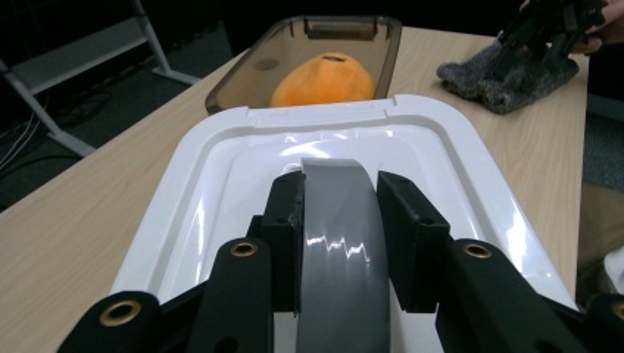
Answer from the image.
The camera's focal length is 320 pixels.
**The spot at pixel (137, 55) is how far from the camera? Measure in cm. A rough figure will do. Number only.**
230

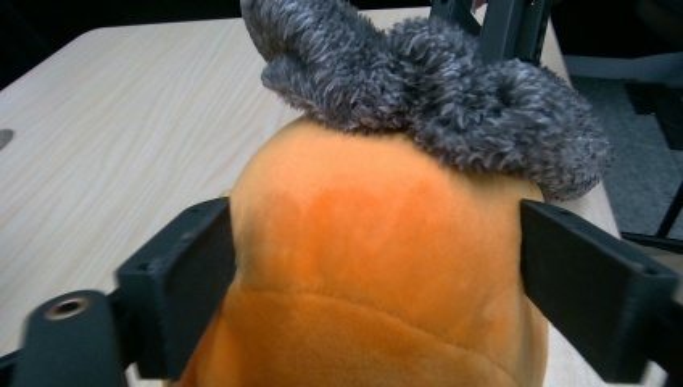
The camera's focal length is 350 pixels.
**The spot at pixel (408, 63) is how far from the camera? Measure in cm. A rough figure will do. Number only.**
9

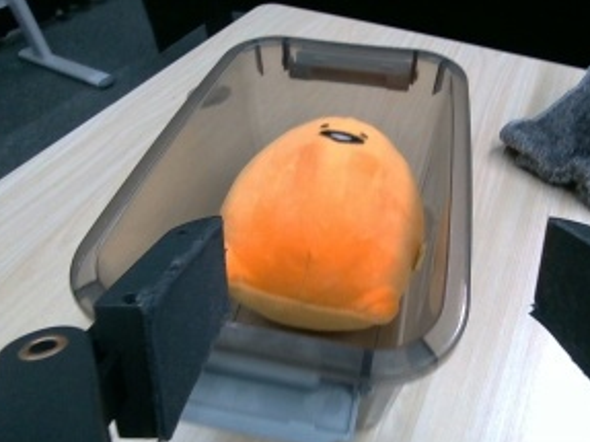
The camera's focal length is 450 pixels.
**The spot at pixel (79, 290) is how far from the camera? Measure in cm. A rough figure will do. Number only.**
18

